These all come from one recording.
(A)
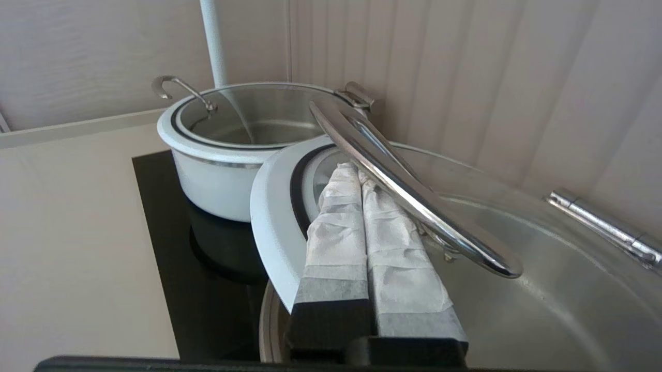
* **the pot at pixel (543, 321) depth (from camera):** 34.6 cm.
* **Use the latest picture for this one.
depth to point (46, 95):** 72.7 cm.
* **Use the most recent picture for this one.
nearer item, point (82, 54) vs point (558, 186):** Point (558, 186).
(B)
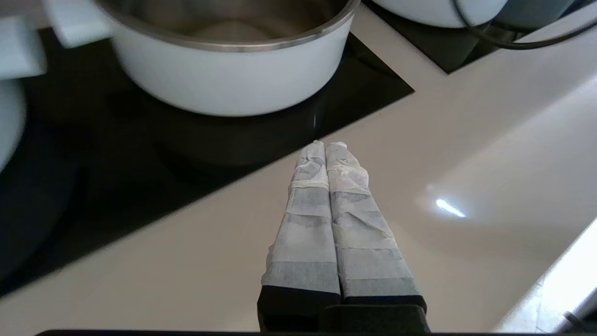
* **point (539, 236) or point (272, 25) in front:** Point (539, 236).
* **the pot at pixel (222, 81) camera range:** 33.9 cm.
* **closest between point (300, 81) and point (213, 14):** Point (300, 81).
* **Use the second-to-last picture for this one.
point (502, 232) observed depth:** 37.4 cm.
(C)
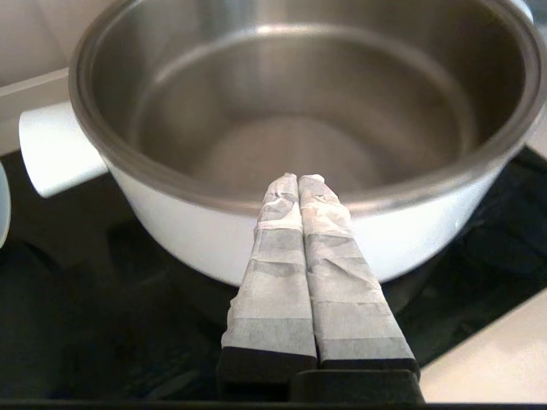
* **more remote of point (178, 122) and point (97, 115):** Point (178, 122).
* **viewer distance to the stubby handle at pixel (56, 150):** 23.1 cm.
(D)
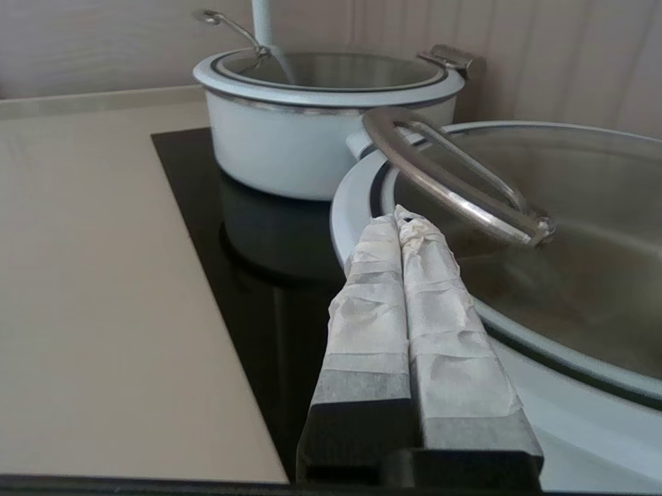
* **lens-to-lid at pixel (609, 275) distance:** 36.2 cm.
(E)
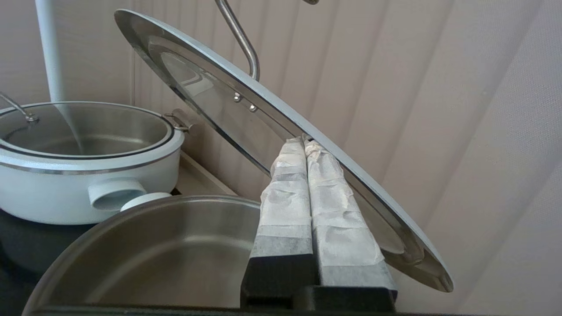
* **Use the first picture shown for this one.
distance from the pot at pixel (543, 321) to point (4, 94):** 103.3 cm.
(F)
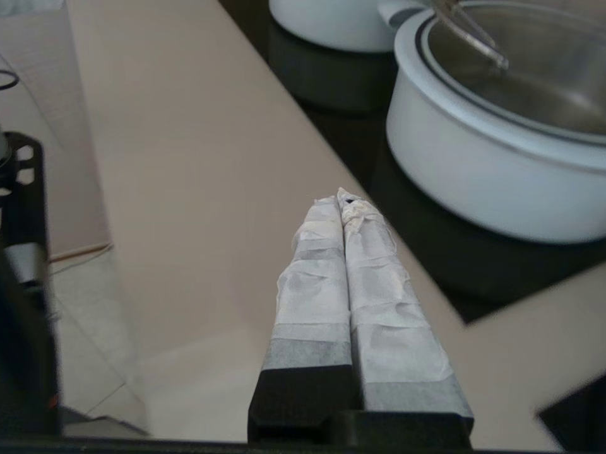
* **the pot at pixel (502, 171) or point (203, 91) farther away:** Point (203, 91).
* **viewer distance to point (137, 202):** 43.6 cm.
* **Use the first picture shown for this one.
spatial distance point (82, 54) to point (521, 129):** 88.0 cm.
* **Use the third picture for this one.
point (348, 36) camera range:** 40.5 cm.
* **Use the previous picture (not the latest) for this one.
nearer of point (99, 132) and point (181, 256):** Point (181, 256).
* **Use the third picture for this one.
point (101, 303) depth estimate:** 26.6 cm.
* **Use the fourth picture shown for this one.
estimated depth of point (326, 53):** 70.6 cm.
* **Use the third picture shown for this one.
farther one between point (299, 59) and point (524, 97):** Point (299, 59).
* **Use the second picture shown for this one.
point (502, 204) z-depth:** 39.4 cm.
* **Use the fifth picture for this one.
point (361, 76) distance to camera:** 39.7 cm.
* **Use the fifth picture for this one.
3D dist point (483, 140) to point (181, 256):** 41.8 cm.
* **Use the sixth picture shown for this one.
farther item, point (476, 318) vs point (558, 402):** Point (476, 318).
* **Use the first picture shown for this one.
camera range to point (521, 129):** 42.2 cm.
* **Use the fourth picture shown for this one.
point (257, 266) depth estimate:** 41.7 cm.
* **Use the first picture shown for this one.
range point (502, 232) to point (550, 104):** 16.2 cm.
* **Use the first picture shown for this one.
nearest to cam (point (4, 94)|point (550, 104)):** Point (550, 104).
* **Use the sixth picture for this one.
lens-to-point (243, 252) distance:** 39.6 cm.
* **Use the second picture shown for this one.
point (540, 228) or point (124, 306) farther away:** Point (540, 228).
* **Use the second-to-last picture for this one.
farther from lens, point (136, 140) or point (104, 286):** Point (136, 140).
